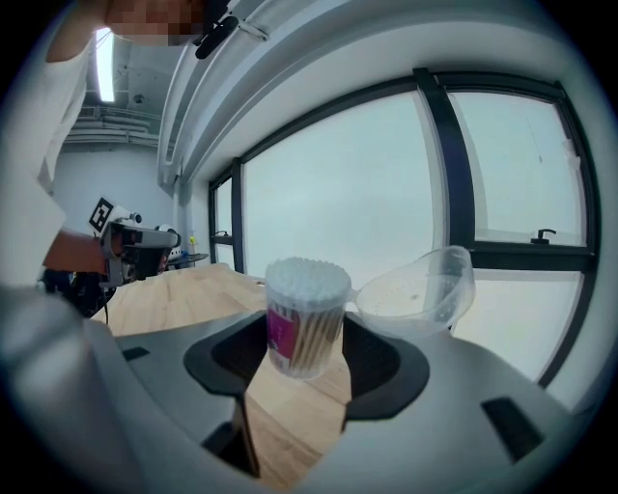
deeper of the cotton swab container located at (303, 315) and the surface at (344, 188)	The surface at (344, 188).
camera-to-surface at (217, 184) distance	1725 millimetres.
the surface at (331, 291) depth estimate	76 millimetres.
